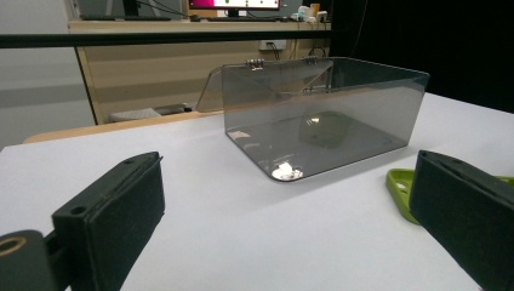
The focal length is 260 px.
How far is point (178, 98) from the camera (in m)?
1.503
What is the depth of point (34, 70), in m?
1.090
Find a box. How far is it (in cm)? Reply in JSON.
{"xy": [321, 112], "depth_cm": 26.2}
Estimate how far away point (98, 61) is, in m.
1.221
